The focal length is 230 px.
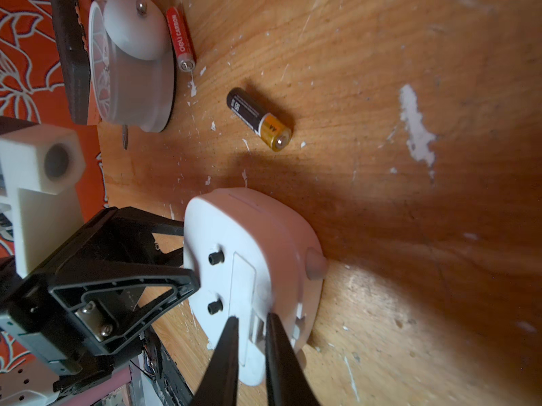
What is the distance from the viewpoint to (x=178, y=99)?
0.709 feet

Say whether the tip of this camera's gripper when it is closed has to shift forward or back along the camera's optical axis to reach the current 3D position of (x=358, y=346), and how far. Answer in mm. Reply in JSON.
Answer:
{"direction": "forward", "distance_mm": 21}

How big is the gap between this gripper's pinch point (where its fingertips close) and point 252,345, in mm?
23

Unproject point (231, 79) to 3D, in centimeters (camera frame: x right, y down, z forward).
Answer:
(-2.8, -8.0, 15.5)

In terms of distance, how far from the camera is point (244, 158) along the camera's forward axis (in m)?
0.158

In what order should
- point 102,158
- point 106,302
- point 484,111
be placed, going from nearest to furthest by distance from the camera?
1. point 484,111
2. point 106,302
3. point 102,158

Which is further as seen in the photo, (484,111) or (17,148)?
(17,148)

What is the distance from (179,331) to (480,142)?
354 millimetres

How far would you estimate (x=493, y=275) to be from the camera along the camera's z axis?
0.079 metres

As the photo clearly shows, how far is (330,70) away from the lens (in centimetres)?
10.5

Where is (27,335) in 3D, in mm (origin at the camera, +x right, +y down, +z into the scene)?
(-140, 71, 121)

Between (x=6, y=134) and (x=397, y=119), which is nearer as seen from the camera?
(x=397, y=119)

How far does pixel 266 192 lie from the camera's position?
14.7cm

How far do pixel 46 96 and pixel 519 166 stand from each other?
846 millimetres

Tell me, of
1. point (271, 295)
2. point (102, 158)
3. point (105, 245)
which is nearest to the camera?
point (271, 295)

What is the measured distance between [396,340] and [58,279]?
177mm

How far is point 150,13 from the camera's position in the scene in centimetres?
17.3

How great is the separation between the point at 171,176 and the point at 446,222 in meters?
0.247

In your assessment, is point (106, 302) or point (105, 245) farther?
point (105, 245)

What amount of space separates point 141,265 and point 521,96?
18.0 cm

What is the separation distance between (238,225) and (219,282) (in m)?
0.040

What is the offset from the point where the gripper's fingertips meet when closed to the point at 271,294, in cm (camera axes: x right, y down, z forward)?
(0.7, -1.2, 0.3)

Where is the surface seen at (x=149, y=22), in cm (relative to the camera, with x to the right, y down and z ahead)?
(-9.8, -13.6, 17.3)

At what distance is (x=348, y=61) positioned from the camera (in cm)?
9.9

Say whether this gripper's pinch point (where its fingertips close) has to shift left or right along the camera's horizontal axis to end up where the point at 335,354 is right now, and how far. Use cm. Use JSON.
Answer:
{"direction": "right", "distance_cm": 4.1}

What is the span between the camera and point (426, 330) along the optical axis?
94mm

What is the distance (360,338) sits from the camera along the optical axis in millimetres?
115
